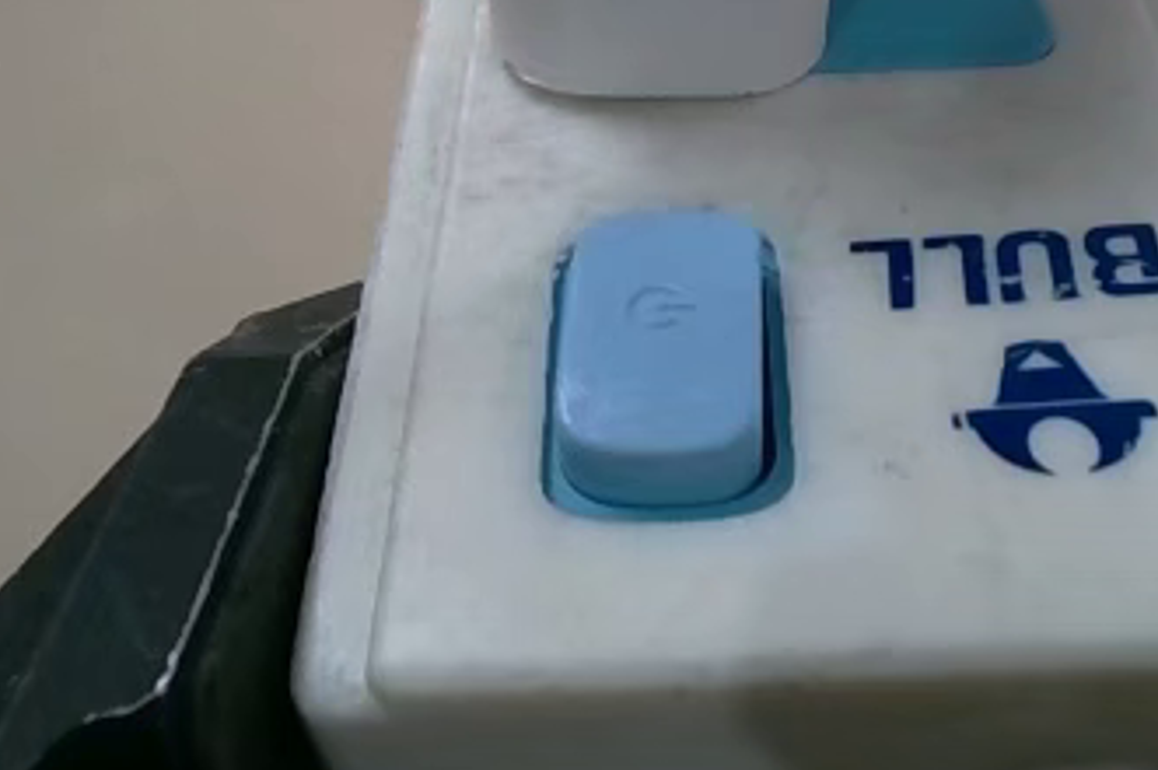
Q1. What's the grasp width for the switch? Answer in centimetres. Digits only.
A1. 1.1

